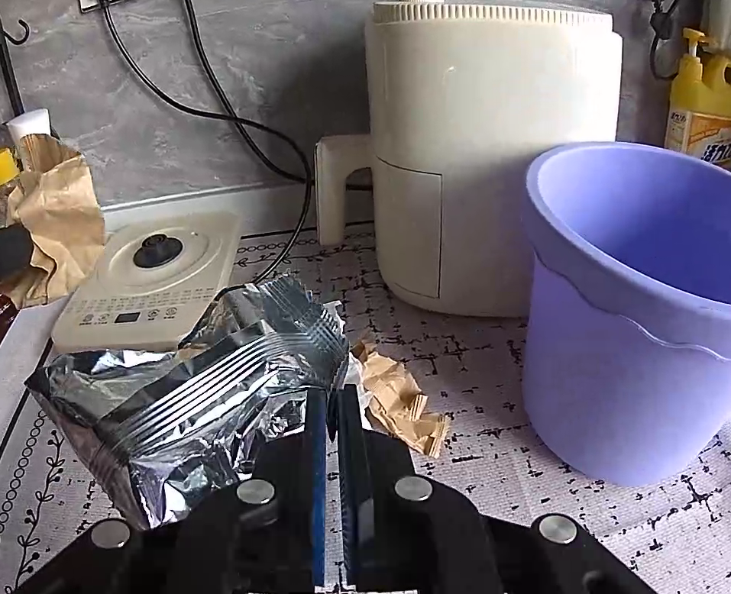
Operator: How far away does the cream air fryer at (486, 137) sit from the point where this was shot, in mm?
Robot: 298
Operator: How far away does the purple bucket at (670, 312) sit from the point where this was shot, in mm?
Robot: 158
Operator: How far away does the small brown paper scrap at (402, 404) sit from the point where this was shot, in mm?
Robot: 305
